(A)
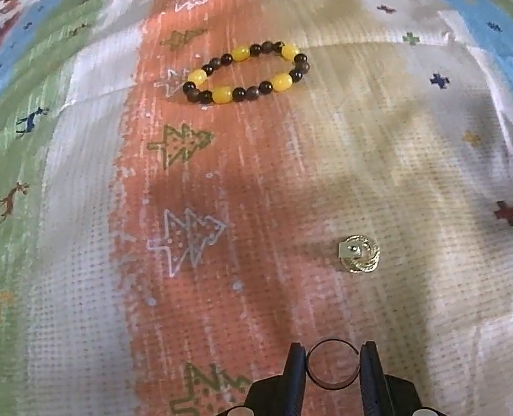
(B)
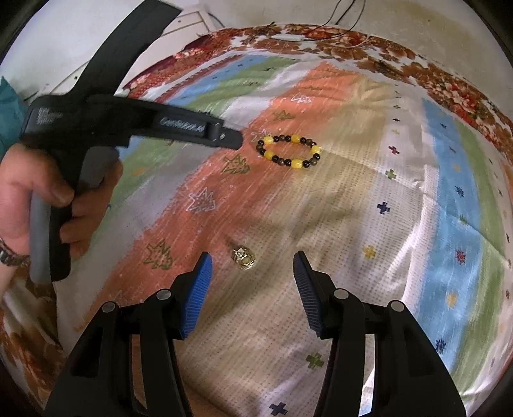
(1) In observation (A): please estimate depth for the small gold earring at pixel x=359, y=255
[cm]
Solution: 16.2 cm
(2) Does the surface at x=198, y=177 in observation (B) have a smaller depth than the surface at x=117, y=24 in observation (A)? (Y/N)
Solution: Y
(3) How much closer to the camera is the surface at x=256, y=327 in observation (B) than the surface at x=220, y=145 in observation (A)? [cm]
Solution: 5.5 cm
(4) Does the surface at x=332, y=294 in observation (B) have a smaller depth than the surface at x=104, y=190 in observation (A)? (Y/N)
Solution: Y
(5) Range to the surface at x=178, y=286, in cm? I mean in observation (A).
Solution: 16.2 cm
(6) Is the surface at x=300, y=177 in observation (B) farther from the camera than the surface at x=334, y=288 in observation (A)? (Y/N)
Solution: Y
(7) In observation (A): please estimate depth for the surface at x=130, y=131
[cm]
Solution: 22.0 cm
